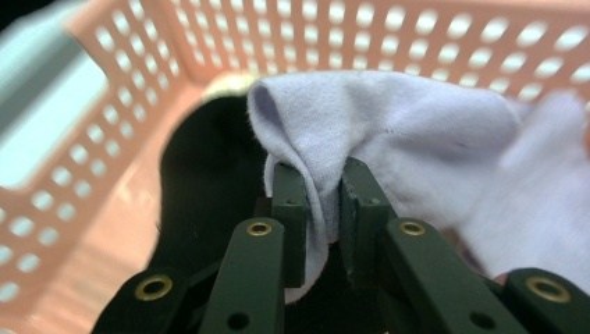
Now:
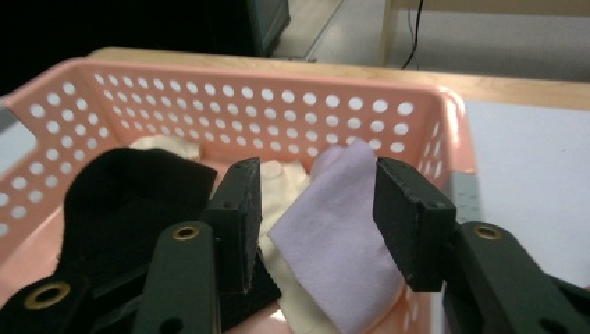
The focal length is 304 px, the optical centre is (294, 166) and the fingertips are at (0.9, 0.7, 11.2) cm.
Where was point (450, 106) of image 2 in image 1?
out of view
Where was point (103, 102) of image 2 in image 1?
[174, 26]
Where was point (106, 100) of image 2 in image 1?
[177, 24]
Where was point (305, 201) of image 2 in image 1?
[499, 179]
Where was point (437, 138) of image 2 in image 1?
out of view
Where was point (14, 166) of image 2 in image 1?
[88, 112]
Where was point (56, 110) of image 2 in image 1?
[124, 37]
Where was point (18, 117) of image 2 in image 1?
[85, 47]
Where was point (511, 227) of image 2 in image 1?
out of view
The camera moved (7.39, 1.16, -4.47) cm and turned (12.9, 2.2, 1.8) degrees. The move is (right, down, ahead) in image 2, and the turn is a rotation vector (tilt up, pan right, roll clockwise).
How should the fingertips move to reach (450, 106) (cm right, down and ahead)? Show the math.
Match in image 1: out of view, so can't triangulate
Estimated depth ≈ 15.8 cm
Right of the camera = (x - centre x) × depth / focal length = (450 - 294) × 15.8 / 304 = 8.1 cm
Down from the camera = (y - centre y) × depth / focal length = (106 - 166) × 15.8 / 304 = -3.1 cm
From the fingertips = (right, down, depth) - fingertips = (8.1, -3.1, 15.8) - (0.9, 0.7, 11.2) = (7.2, -3.8, 4.6) cm
Between the fingers? no
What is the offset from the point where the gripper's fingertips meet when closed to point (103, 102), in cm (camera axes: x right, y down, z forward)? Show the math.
Match in image 1: (174, 26)
Lens distortion: small
Corrected for the turn = (174, 26) rotated by (-12.9, -2.2, -1.8) degrees = (166, 105)
Disparity in x = 166 - 103 = 63 px
Pixels from centre = 166 - 294 = -128 px
Depth = (focal length × move right - pixels from centre × move ahead) / disparity = (304 × 7.39 - (-128) × (-4.47)) / 63 = (2246.56 - 572.16) / 63 = 1674.4 / 63 = 26.6 cm
Right of the camera = (x - centre x) × depth / focal length = (103 - 294) × 26.6 / 304 = -16.7 cm
Down from the camera = (y - centre y) × depth / focal length = (102 - 166) × 26.6 / 304 = -5.6 cm
From the fingertips = (right, down, depth) - fingertips = (-16.7, -5.6, 26.6) - (0.9, 0.7, 11.2) = (-17.6, -6.3, 15.4) cm
Between the fingers? no
